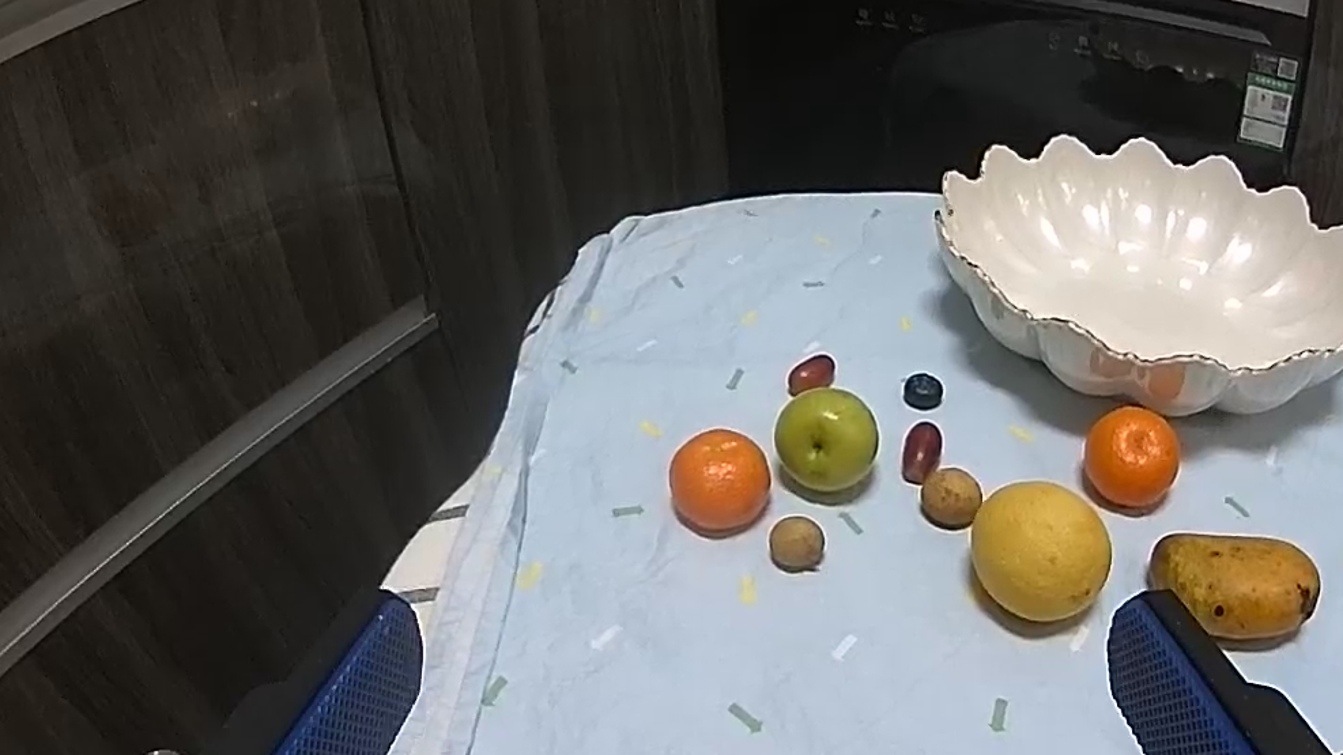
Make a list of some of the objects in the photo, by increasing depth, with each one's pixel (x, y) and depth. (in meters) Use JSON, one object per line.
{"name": "yellow mango", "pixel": [1240, 589], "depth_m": 0.284}
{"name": "yellow round fruit", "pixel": [1041, 551], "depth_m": 0.297}
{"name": "orange tangerine", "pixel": [1132, 455], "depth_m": 0.356}
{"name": "orange tangerine", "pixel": [720, 482], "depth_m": 0.358}
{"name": "green apple", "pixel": [826, 440], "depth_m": 0.370}

